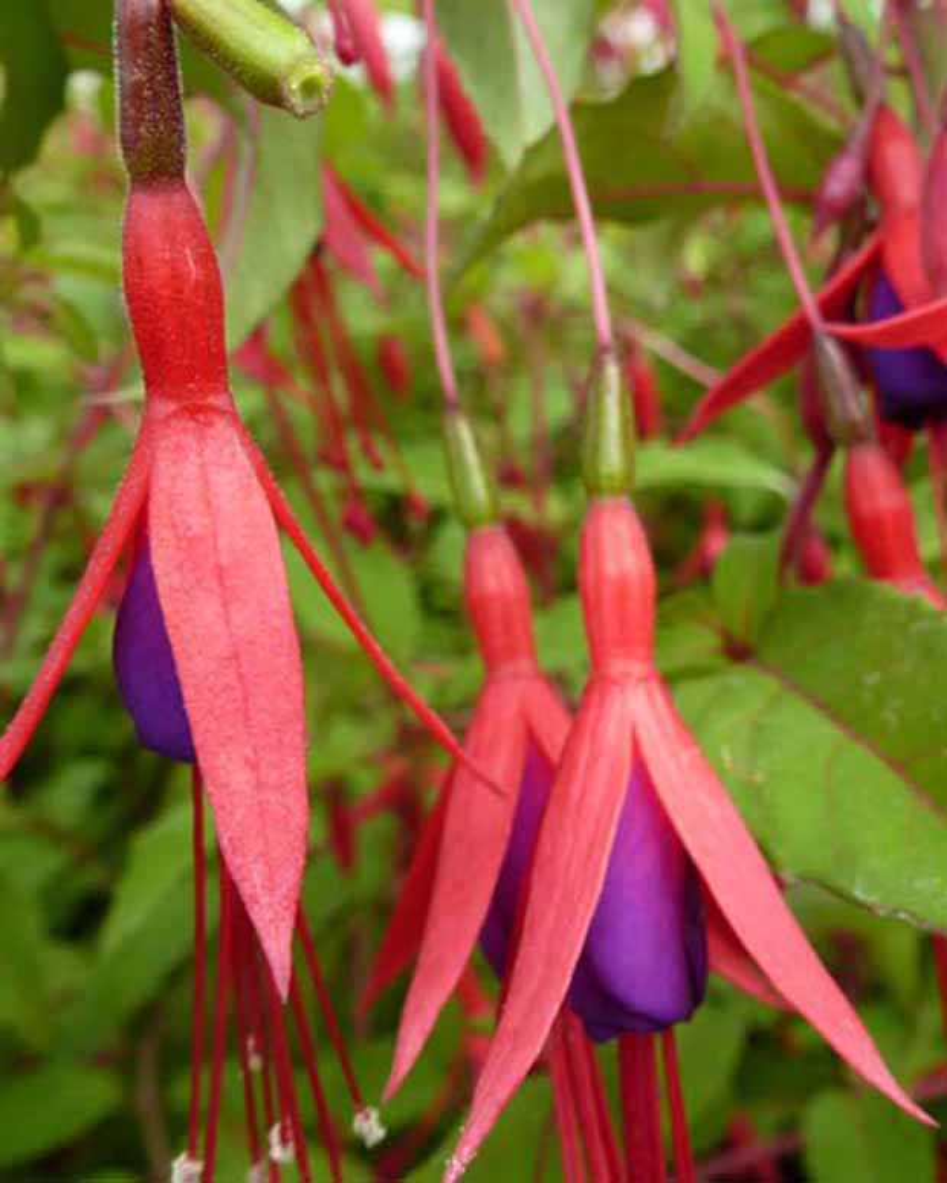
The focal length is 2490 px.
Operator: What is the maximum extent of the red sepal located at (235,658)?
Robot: 23 mm
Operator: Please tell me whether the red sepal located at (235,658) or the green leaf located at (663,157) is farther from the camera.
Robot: the green leaf
